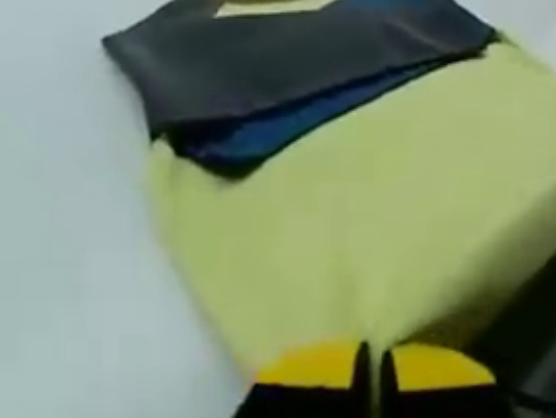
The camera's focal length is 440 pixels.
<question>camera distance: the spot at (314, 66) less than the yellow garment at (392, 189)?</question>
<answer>no</answer>
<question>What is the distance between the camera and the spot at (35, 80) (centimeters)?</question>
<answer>roughly 31.8cm</answer>
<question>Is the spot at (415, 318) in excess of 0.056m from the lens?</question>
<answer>yes</answer>
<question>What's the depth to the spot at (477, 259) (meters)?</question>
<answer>roughly 0.139m</answer>
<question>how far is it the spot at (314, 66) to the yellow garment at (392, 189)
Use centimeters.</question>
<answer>roughly 13.2cm</answer>
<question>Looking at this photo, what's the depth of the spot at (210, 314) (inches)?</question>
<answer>roughly 8.3in</answer>
